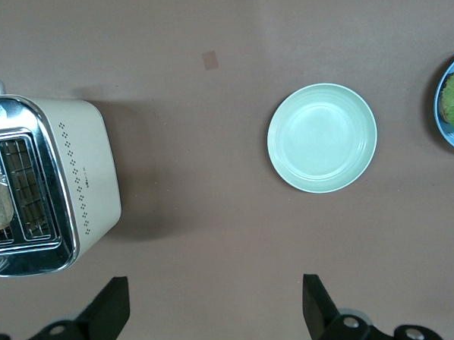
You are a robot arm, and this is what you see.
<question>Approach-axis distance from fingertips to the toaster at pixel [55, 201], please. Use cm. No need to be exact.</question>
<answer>23 cm.</answer>
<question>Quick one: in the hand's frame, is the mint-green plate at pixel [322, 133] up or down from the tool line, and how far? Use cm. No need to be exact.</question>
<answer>Up: 10 cm.</answer>
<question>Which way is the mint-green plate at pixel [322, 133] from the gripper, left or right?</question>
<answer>Right.</answer>
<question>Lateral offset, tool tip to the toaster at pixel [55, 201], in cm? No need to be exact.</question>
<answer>Left: 23 cm.</answer>
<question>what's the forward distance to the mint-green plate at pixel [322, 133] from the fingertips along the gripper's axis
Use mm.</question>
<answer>393 mm.</answer>
